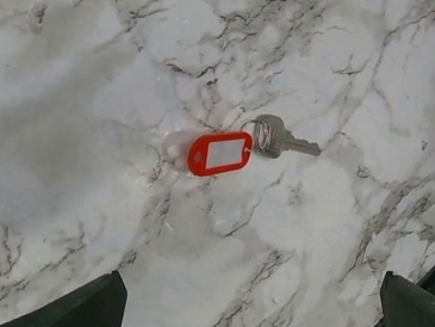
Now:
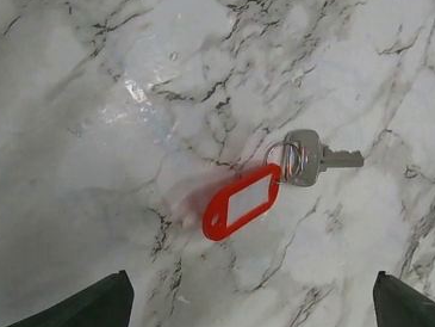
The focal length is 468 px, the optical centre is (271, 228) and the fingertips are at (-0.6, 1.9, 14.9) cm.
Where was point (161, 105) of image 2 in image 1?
[168, 73]
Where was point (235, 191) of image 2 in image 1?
[214, 140]
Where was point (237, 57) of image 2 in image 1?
[225, 52]
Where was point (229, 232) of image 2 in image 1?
[208, 173]
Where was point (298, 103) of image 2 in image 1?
[268, 94]
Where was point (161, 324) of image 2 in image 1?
[149, 241]
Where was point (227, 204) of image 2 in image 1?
[207, 147]
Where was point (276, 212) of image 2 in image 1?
[247, 175]
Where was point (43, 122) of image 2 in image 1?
[89, 66]
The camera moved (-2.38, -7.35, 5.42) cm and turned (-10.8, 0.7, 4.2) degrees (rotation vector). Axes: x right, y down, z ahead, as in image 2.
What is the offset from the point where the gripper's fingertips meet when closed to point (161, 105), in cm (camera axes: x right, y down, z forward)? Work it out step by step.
Same point in image 1: (168, 73)
Lens distortion: small
Without the rotation = (168, 73) rotated by (10.8, -0.7, -4.2) degrees = (137, -24)
Disparity in y = -24 − 105 = -129 px
Pixels from centre = -24 − 228 = -252 px
Depth = (focal length × move down − pixels from centre × move ahead) ÷ disparity = (468 × (-7.35) − (-252) × 5.42) ÷ (-129) = (-3439.8 − (-1365.84)) ÷ (-129) = -2073.96 ÷ (-129) = 16.1 cm
Right of the camera = (x − centre x) × depth ÷ focal length = (161 − 271) × 16.1 ÷ 468 = -3.8 cm
Down from the camera = (y − centre y) × depth ÷ focal length = (105 − 228) × 16.1 ÷ 468 = -4.2 cm
From the fingertips = (right, down, depth) − fingertips = (-3.8, -4.2, 16.1) − (-0.6, 1.9, 14.9) = (-3.2, -6.1, 1.2) cm
If I closed now, would that point be between the fingertips? no
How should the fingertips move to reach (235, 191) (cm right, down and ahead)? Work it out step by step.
Same point in image 1: (214, 140)
Lens distortion: small
Without the rotation = (214, 140) rotated by (10.8, -0.7, -4.2) degrees = (195, 49)
Disparity in y = 49 − 191 = -142 px
Pixels from centre = 49 − 228 = -179 px
Depth = (focal length × move down − pixels from centre × move ahead) ÷ disparity = (468 × (-7.35) − (-179) × 5.42) ÷ (-142) = (-3439.8 − (-970.18)) ÷ (-142) = -2469.62 ÷ (-142) = 17.4 cm
Right of the camera = (x − centre x) × depth ÷ focal length = (235 − 271) × 17.4 ÷ 468 = -1.3 cm
Down from the camera = (y − centre y) × depth ÷ focal length = (191 − 228) × 17.4 ÷ 468 = -1.4 cm
From the fingertips = (right, down, depth) − fingertips = (-1.3, -1.4, 17.4) − (-0.6, 1.9, 14.9) = (-0.7, -3.3, 2.5) cm
If I closed now, would that point be between the fingertips? no
